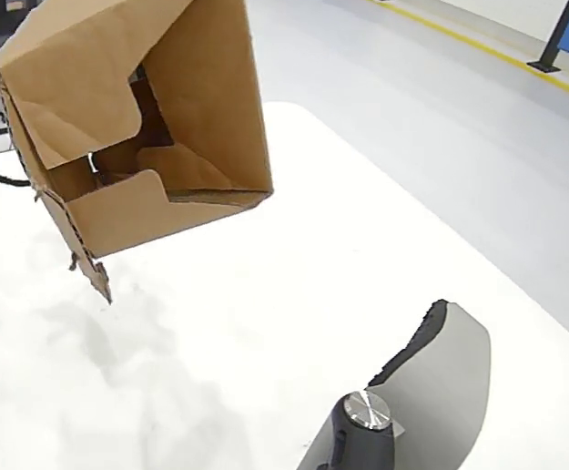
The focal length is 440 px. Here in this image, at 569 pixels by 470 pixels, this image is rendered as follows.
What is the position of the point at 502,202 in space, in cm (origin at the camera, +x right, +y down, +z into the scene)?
(77.8, -10.2, 187.8)

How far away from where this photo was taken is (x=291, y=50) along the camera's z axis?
2833 millimetres

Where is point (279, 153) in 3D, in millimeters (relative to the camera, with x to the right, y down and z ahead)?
(-16, -119, 712)

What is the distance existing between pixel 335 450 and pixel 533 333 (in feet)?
1.633

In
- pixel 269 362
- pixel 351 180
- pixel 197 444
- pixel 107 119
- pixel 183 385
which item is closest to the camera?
pixel 107 119

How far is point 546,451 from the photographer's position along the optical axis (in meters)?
0.410

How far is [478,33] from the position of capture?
3.230 metres

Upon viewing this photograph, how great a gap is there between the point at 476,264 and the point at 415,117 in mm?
1869

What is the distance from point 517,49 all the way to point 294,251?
306.0 centimetres

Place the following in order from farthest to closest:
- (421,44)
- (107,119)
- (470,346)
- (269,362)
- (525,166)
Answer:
(421,44) → (525,166) → (269,362) → (107,119) → (470,346)

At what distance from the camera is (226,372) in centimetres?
40.7

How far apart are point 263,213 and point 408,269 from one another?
0.186m

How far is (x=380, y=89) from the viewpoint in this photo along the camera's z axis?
8.243 feet

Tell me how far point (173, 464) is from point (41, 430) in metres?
0.121

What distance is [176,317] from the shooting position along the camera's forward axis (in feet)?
1.462

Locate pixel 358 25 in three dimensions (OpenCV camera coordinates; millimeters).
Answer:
(452, -1364, 3252)

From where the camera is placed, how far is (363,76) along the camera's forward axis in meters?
2.617

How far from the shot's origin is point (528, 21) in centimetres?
298.4

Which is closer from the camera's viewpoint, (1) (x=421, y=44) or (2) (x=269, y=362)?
(2) (x=269, y=362)

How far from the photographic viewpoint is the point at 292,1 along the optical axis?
11.787 feet

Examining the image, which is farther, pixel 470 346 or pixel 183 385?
pixel 183 385

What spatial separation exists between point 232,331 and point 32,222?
1.017 feet

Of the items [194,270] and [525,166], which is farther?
[525,166]
